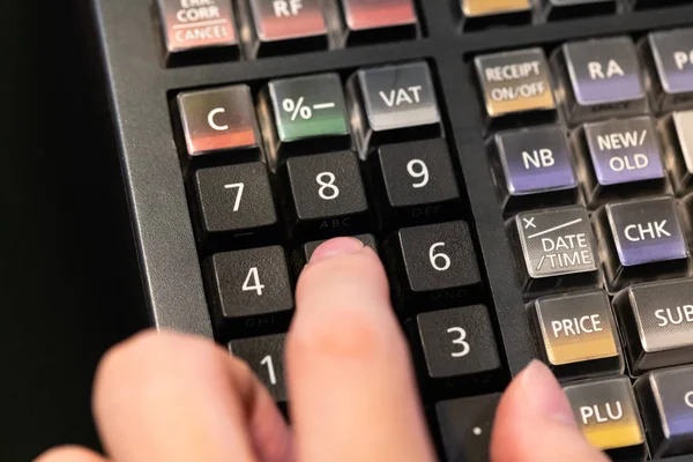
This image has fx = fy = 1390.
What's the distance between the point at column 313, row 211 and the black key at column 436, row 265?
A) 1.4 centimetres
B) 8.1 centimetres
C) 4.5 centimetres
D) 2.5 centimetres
D)
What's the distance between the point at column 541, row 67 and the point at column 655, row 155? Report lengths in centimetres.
2.9 centimetres
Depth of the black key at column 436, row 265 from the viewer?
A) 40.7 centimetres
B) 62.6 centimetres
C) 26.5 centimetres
C)
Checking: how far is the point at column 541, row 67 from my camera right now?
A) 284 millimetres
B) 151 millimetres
A)
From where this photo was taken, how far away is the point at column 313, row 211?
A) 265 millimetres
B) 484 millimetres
A)
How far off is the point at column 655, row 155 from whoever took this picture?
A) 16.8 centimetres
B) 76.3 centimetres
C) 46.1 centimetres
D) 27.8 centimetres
D)
